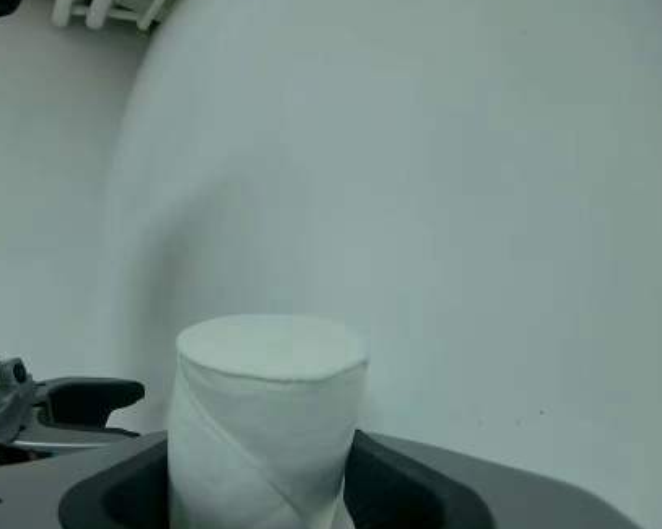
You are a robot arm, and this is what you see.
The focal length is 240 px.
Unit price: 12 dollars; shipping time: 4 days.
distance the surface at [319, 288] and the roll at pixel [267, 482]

9.1 cm

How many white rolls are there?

There is one white roll.

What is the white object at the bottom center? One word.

Roll

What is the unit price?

12 dollars

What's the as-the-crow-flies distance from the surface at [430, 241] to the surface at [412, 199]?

2.0 cm

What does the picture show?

A gripper with grey and black fingers holds a white, cloth-like roll in front of a plain pale surface.

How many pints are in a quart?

Two pints

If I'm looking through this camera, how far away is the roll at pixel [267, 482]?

5.8 cm

